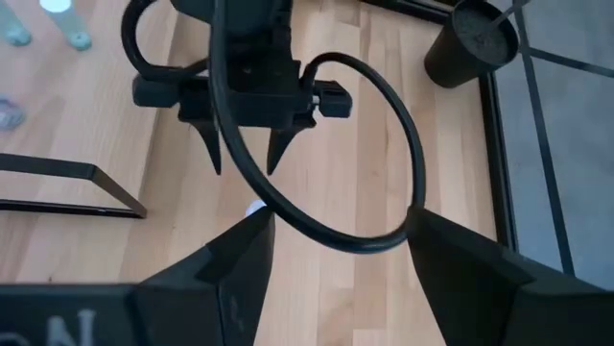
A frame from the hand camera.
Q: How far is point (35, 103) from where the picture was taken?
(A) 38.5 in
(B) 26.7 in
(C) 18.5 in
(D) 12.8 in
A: (D)
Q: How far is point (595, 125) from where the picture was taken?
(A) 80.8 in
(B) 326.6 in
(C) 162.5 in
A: (A)
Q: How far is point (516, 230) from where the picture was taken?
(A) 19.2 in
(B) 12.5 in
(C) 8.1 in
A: (A)
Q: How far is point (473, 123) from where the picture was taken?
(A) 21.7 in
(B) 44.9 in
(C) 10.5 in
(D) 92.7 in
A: (A)
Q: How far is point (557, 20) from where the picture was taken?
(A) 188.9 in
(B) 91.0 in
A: (B)
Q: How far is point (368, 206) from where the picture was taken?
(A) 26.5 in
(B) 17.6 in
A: (B)
